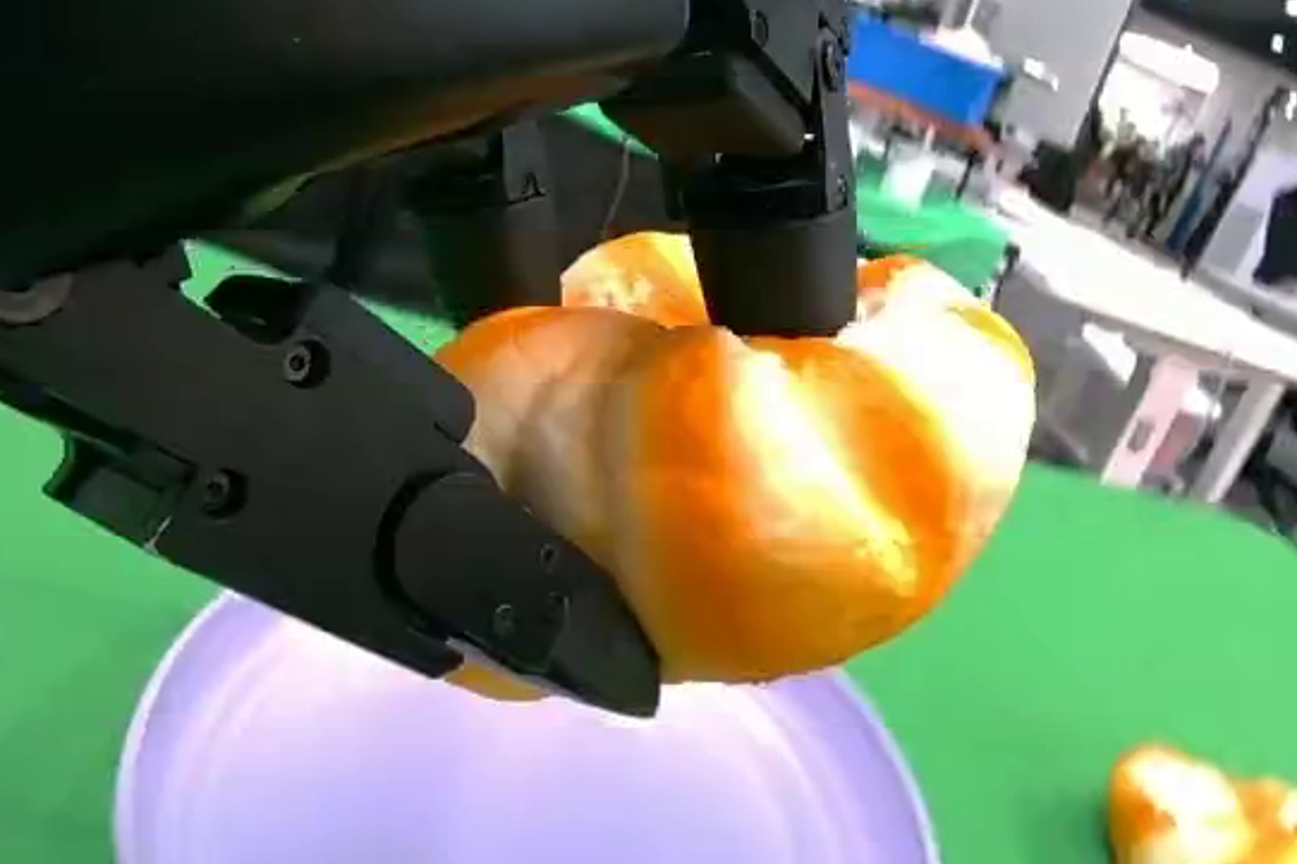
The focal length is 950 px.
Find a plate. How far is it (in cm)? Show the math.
Position in the image: (290, 786)
Edge pixels: (128, 738), (891, 738)
Span in pixels = 891 - 128 = 763 px
True span ≈ 19.3 cm
Distance = focal length × true span / span in pixels = 950 × 19.3 / 763 = 24.0 cm
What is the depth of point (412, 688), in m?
0.26
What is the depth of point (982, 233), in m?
1.05
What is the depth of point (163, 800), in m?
0.19
